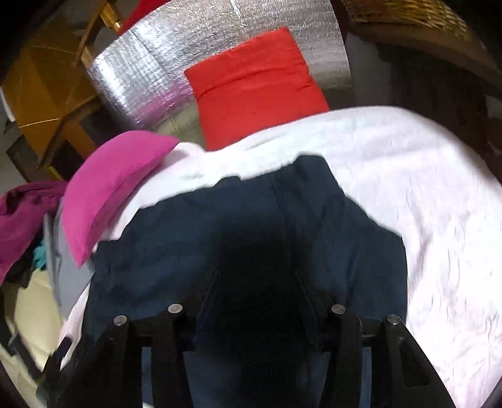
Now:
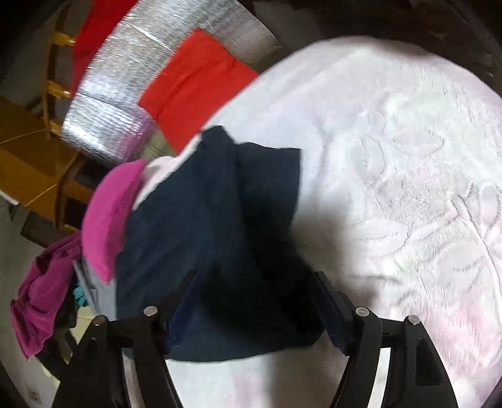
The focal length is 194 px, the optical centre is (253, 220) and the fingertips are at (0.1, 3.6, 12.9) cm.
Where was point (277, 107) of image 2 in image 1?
[370, 167]
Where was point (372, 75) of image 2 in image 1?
[457, 182]
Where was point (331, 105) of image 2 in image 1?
[424, 198]
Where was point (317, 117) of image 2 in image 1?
[413, 204]
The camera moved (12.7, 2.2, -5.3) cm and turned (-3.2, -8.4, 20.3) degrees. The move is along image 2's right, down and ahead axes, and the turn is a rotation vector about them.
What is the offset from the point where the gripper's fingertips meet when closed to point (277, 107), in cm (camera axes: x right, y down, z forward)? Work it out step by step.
In image 1: (370, 167)
Lens distortion: too large to triangulate
Estimated depth ~ 26.2 cm
Right of the camera ~ 3.8 cm
Down from the camera ~ -17.6 cm
Offset = (right, down, depth) - fingertips = (3.8, -17.6, 26.2) - (0.1, 3.6, 12.9) = (3.7, -21.2, 13.3) cm
Between the fingers? no
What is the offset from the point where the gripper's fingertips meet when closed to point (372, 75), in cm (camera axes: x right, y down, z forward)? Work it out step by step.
In image 1: (457, 182)
Lens distortion: too large to triangulate
Estimated depth ~ 15.1 cm
Right of the camera ~ 14.6 cm
Down from the camera ~ -17.8 cm
Offset = (right, down, depth) - fingertips = (14.6, -17.8, 15.1) - (0.1, 3.6, 12.9) = (14.5, -21.4, 2.2) cm
Between the fingers? no
